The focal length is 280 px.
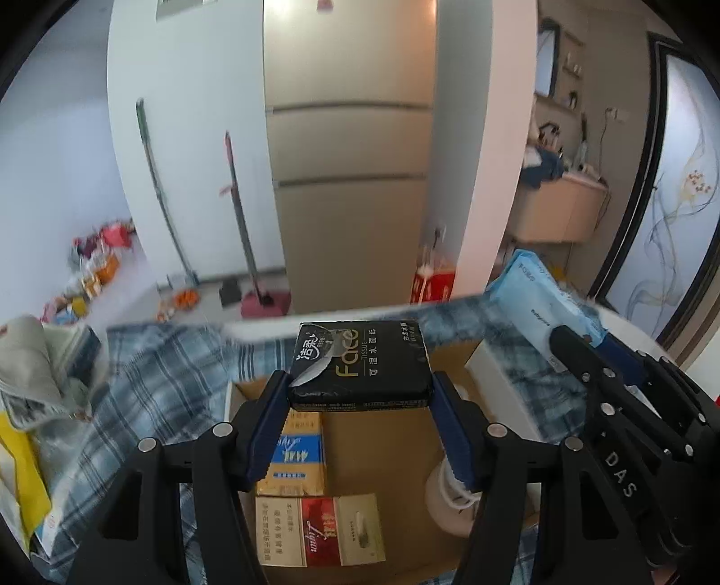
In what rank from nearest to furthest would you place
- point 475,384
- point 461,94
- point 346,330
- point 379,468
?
point 346,330 < point 379,468 < point 475,384 < point 461,94

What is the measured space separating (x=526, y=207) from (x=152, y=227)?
200.7 centimetres

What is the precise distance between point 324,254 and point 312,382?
0.929m

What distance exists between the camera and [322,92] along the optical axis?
628mm

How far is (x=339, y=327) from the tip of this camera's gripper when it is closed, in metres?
0.026

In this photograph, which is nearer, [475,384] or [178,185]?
[475,384]

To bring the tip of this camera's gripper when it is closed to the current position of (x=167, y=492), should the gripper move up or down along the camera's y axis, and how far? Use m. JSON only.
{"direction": "down", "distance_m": 0.019}

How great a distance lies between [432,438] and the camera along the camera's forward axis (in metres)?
0.222

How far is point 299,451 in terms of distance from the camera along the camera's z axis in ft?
0.633

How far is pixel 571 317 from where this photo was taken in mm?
120

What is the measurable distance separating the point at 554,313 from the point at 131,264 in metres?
2.691

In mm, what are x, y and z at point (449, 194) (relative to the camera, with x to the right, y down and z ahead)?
(435, -529, 1222)

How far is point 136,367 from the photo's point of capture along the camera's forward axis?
215mm

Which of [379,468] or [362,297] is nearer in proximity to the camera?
[379,468]

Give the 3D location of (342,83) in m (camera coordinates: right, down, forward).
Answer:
(-0.050, -0.642, 0.618)

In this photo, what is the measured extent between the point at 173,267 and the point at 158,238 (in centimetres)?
21.9

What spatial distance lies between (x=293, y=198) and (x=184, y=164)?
2.588 ft

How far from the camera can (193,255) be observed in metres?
1.416

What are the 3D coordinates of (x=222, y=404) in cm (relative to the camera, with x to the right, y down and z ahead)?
(-13.6, 10.0, 23.7)

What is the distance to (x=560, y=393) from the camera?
24.3 cm

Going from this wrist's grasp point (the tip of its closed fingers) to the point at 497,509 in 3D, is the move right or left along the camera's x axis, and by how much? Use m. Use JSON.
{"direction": "right", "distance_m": 0.032}

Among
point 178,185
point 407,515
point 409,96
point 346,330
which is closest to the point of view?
point 346,330

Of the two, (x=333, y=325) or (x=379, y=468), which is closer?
(x=333, y=325)

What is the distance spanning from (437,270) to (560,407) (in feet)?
3.674

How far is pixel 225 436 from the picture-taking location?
7.1cm

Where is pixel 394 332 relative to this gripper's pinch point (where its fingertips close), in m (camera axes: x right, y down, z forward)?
(0.017, -0.021, 0.002)

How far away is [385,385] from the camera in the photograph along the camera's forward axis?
11.1 centimetres
